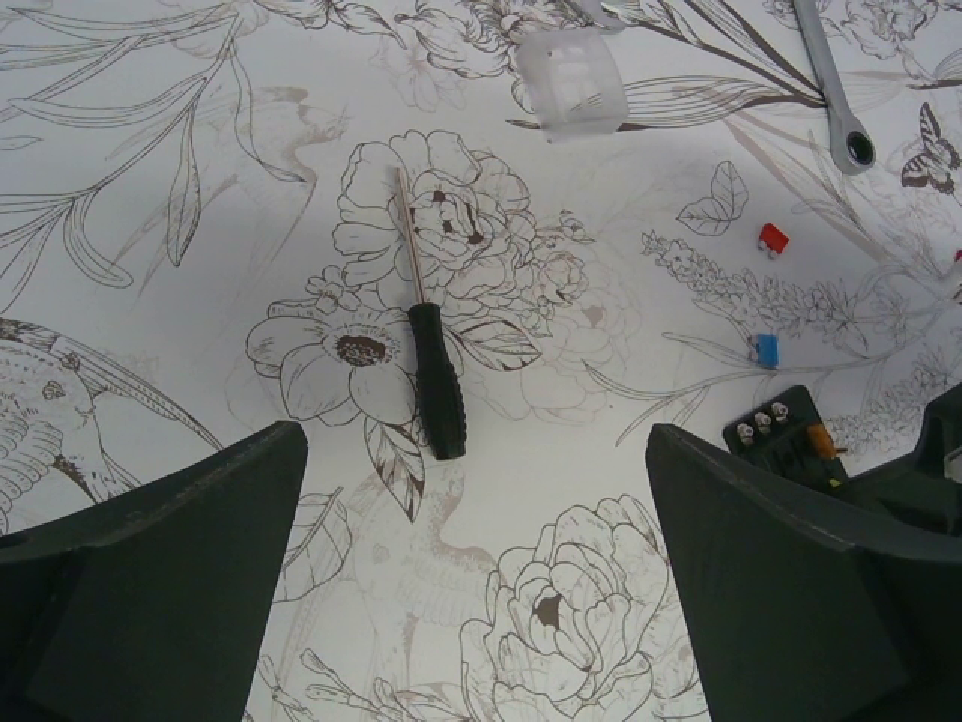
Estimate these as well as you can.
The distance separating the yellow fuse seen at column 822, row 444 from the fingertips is 27.6cm.
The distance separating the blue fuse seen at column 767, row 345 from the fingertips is 27.8cm.
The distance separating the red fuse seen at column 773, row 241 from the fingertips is 31.5cm.
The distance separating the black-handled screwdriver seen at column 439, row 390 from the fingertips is 12.3cm.
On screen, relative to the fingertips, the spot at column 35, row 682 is lower.
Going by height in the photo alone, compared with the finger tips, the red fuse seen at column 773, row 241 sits higher.
